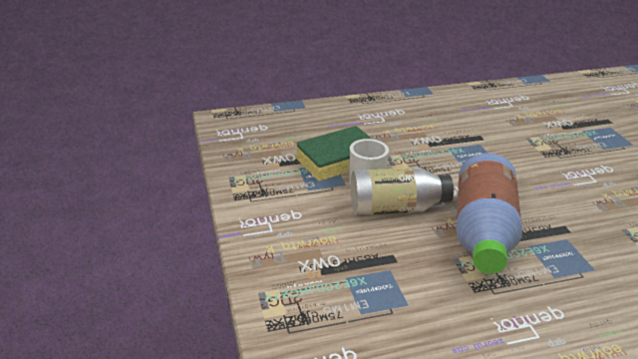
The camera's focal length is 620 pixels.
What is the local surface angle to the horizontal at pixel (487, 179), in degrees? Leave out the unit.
10
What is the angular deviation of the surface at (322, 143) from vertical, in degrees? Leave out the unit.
90
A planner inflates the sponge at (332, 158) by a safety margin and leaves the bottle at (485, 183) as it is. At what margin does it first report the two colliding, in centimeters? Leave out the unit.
10.4
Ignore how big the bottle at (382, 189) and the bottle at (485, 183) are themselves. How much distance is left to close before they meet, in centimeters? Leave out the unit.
0.4
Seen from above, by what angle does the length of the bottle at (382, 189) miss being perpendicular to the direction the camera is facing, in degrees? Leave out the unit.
6
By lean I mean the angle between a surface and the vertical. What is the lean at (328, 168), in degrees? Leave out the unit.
2
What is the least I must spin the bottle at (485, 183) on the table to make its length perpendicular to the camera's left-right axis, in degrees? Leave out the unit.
11
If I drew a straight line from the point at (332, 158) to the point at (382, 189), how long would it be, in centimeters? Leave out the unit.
9.8
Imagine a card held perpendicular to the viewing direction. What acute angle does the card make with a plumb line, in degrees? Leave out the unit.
34
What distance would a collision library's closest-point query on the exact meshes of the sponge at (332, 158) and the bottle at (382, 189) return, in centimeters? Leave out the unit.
4.3
